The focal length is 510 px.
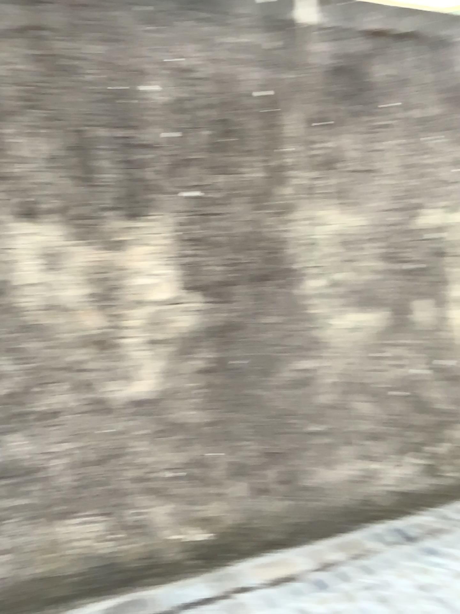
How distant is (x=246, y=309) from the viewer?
2309 mm

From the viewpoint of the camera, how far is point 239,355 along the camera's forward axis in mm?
2291

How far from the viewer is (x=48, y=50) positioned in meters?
1.96

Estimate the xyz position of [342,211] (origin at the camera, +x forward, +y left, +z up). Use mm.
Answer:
(2523, -548, 461)

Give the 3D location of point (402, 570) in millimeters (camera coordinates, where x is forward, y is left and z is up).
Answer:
(2232, -745, -1152)

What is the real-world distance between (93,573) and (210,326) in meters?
1.08

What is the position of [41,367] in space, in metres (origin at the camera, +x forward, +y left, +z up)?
(1.95, 0.72, -0.23)

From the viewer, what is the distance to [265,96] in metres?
2.35

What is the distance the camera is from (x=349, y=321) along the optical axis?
2537mm

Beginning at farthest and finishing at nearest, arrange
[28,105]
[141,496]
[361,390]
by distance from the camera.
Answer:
[361,390], [141,496], [28,105]

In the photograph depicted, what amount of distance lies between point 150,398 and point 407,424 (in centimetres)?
141

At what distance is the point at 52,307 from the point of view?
1968 millimetres

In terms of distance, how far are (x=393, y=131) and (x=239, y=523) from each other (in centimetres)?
206

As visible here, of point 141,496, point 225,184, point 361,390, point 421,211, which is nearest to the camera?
point 141,496

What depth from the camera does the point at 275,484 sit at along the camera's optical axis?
2.36 m

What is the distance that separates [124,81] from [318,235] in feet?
3.59

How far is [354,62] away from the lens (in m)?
2.55

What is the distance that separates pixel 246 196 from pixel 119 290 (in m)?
0.71

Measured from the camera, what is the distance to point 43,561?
1.94 m

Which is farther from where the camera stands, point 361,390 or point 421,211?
point 421,211

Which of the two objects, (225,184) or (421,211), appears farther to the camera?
(421,211)

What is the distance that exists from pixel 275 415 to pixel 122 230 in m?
1.07

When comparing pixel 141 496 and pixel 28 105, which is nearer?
pixel 28 105
